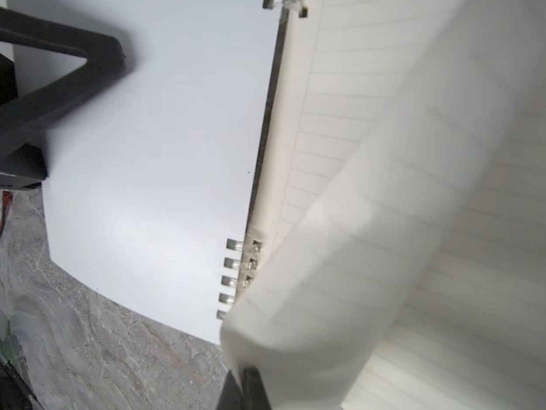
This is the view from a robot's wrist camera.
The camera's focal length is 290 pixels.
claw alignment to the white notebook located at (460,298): 3 inches to the right / 1 inch up
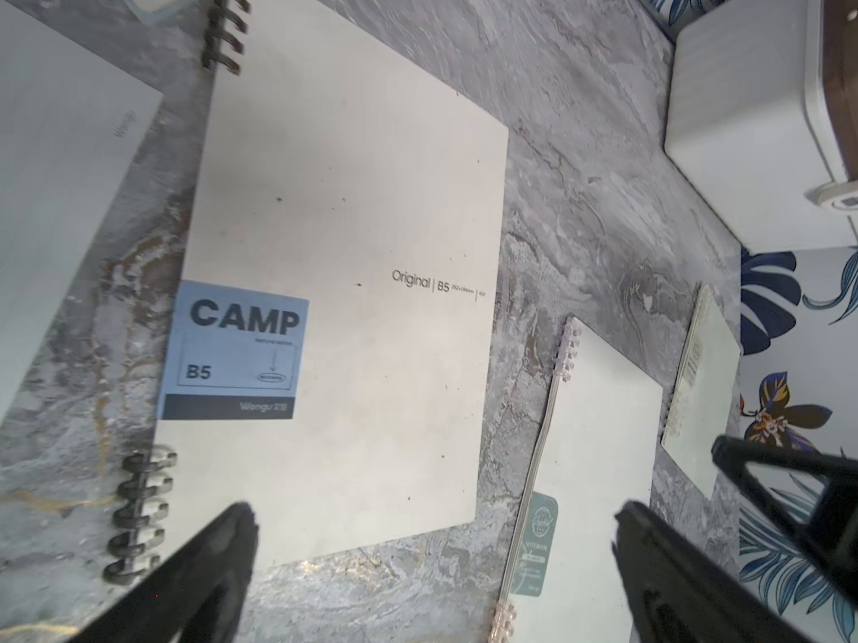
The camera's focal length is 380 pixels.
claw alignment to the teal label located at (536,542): 3 inches to the right / 8 inches down
